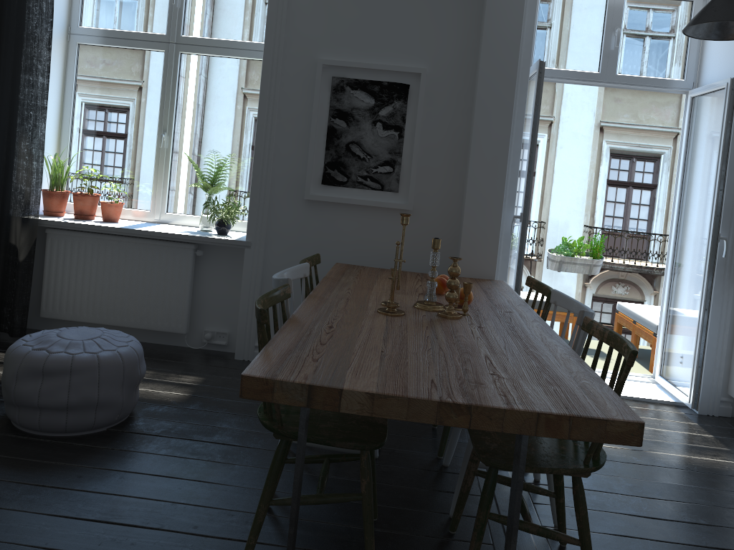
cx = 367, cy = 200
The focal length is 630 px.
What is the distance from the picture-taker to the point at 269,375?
1.63 meters

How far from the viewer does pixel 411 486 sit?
260cm

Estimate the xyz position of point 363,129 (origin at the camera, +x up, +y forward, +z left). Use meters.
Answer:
(0.45, 3.99, 0.02)

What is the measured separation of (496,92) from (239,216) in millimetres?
2019

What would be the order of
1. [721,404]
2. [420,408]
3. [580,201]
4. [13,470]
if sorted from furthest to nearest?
[580,201] > [721,404] > [13,470] > [420,408]

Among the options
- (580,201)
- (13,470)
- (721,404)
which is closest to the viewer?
(13,470)

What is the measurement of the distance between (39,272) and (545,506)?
3485mm

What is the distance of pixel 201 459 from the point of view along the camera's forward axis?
2653 millimetres

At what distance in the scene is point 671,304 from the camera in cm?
1397

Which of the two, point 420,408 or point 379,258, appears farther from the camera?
point 379,258

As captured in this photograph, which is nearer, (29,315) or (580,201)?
(29,315)

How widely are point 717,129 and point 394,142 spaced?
1244 centimetres

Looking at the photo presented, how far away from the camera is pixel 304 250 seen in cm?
404

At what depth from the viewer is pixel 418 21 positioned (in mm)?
3953

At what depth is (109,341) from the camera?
2948 mm

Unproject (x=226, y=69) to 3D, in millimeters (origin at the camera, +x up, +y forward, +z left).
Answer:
(938, 4526, 1005)

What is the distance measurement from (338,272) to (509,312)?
3.37 feet

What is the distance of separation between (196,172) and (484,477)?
2920 mm

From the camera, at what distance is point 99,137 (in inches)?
181

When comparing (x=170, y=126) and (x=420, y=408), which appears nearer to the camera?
(x=420, y=408)

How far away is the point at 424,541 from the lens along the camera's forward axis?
222 cm

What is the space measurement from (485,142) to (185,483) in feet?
7.87

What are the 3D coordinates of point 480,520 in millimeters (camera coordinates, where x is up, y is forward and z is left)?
(-987, 1943, -350)
